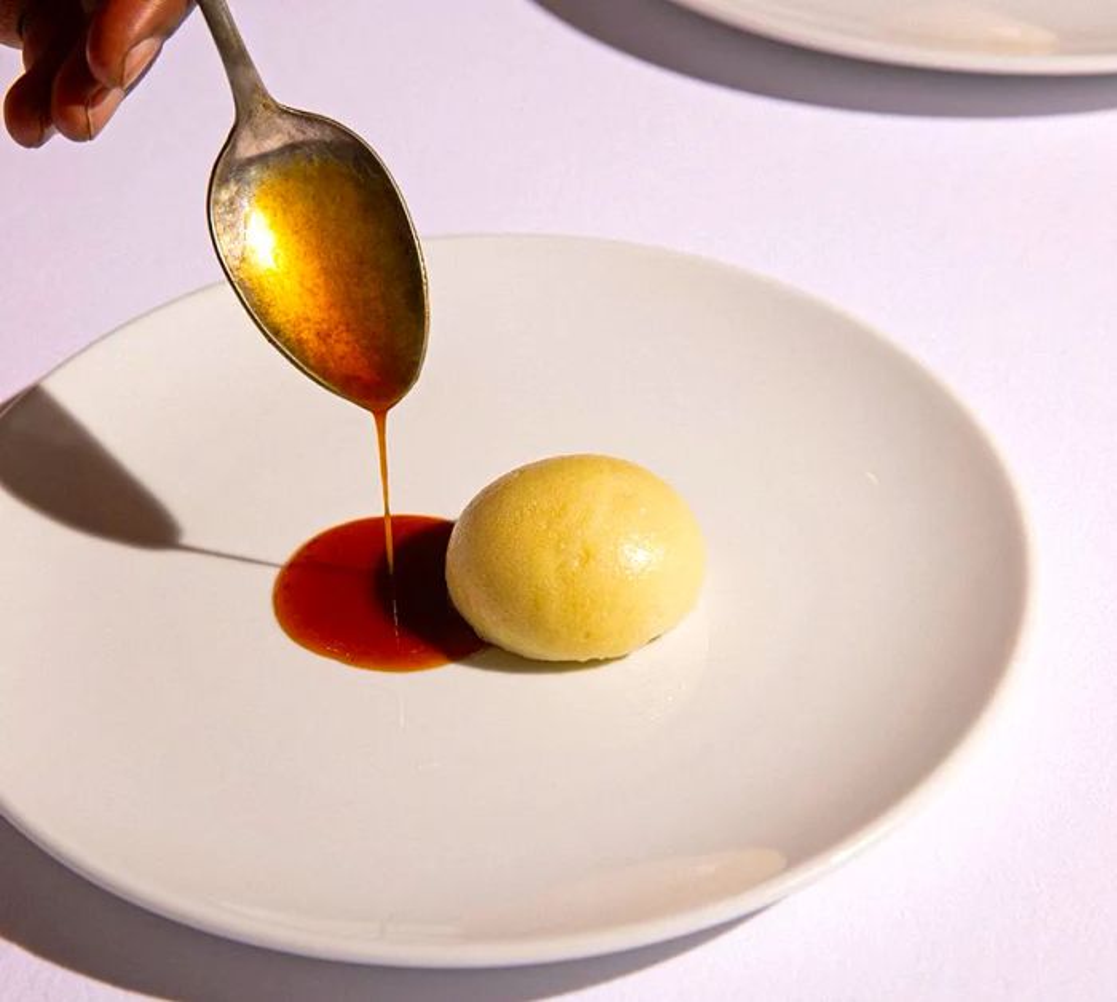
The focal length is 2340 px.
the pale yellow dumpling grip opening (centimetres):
5.8
